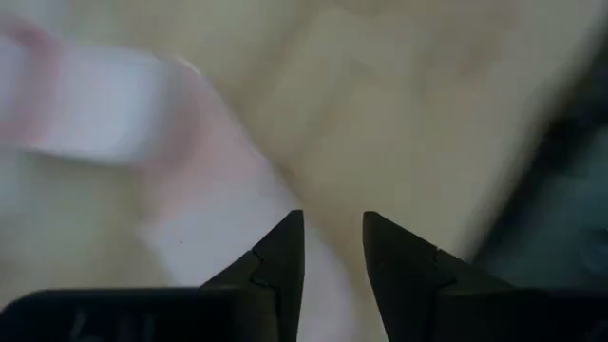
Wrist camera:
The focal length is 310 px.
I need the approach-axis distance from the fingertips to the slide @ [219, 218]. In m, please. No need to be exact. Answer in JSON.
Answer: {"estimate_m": 0.12}
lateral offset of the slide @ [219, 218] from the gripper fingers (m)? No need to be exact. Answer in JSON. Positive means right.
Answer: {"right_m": -0.08}
